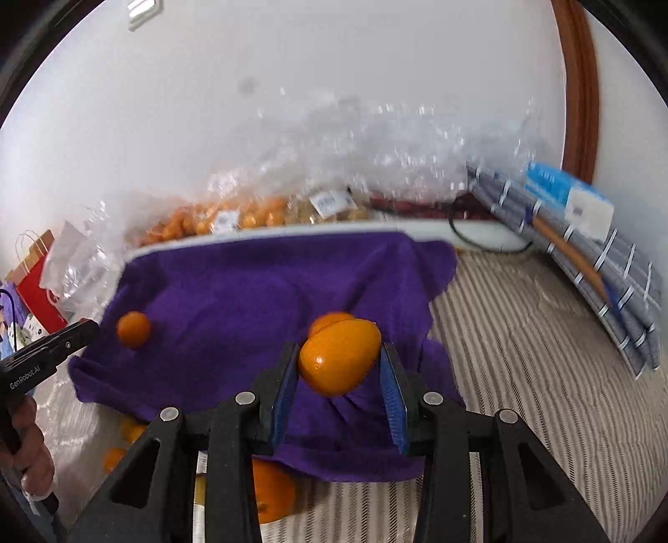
To pick up the orange citrus at (x=339, y=361), how wide is it across? (in mm) Number only. -> 28
Hey, which is nearer the camera, the small loose orange at (x=132, y=329) or the orange citrus at (x=339, y=361)? -> orange citrus
